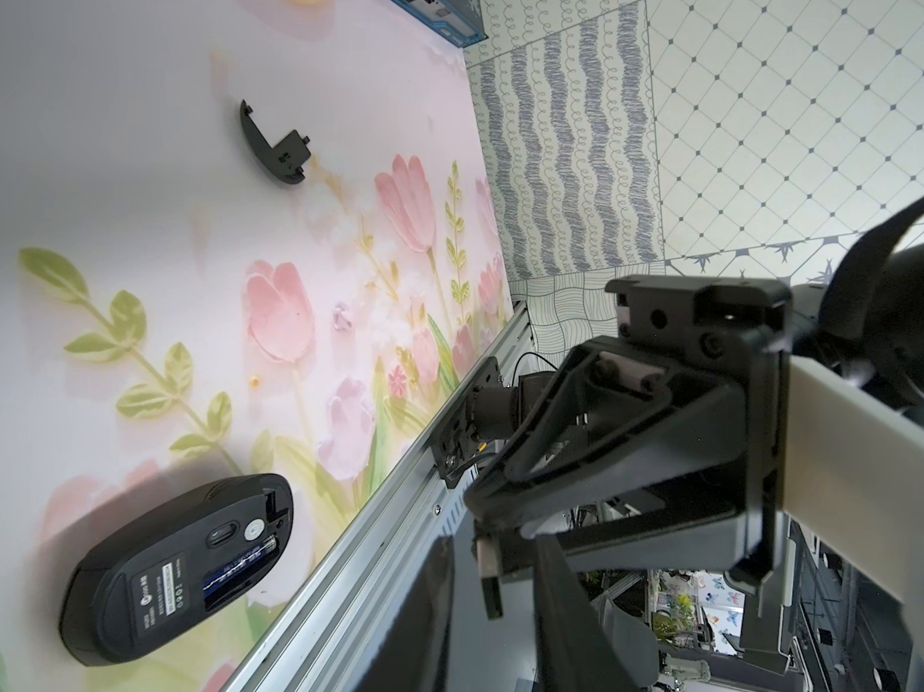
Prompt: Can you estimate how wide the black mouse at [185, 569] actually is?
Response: 2.3 inches.

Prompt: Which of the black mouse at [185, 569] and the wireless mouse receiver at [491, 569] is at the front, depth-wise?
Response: The wireless mouse receiver.

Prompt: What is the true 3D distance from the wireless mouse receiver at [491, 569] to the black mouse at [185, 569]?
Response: 6.8 inches.

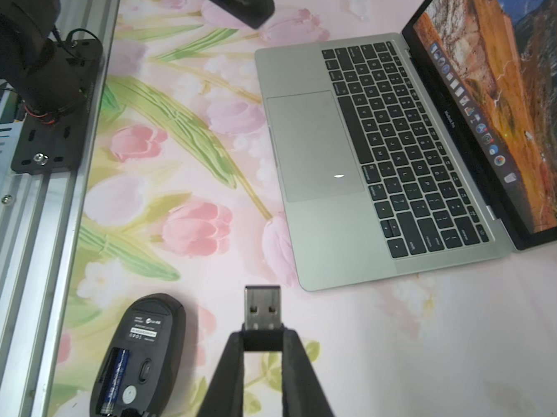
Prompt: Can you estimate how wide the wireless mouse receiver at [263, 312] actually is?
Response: 0.5 inches.

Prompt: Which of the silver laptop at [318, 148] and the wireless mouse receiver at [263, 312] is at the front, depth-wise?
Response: The wireless mouse receiver.

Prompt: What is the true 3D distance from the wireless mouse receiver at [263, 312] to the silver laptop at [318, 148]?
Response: 10.0 inches.

